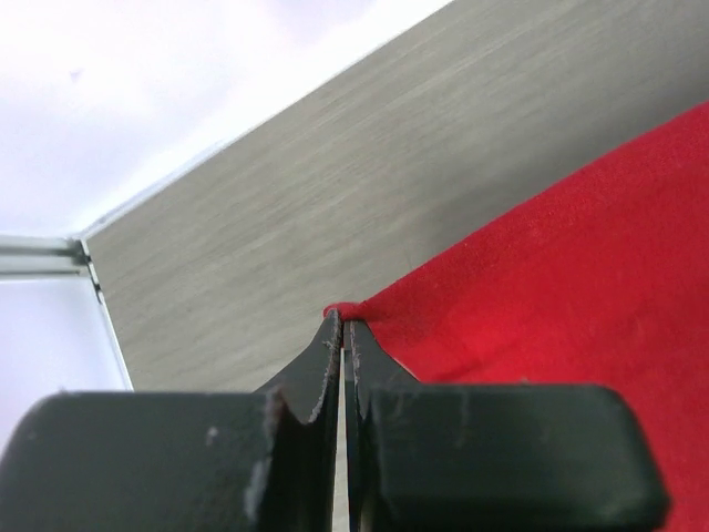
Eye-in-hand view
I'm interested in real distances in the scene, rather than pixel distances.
Input: How far is the point at [565, 150] to the point at [213, 190]?
Output: 0.248 metres.
Input: How far is the point at [384, 212] to the point at [575, 151]?
Output: 0.118 metres.
Input: How far is the point at [329, 136] to the point at [360, 130]?
Output: 0.023 metres.
Input: Which has more distance from the camera: the point at [594, 126] or the point at [213, 190]?
Output: The point at [213, 190].
Input: If I'm looking through this camera, how far away is the point at [565, 150]?
Output: 0.248 metres.
Input: I need to know which is nearer the camera, the point at [384, 212] or the point at [575, 151].
Output: The point at [575, 151].
Input: From where this photo was taken, how far away is the point at [329, 136]?
Output: 0.301 metres.
